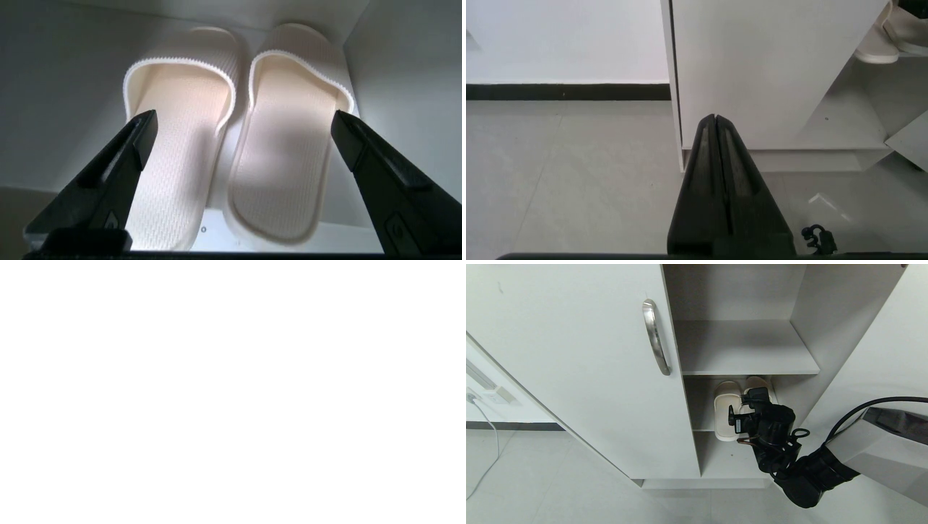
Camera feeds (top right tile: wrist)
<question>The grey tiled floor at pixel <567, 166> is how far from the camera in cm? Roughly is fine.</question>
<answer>62</answer>
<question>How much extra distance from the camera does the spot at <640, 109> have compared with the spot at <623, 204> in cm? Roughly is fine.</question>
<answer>15</answer>
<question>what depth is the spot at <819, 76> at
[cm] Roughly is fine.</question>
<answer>34</answer>
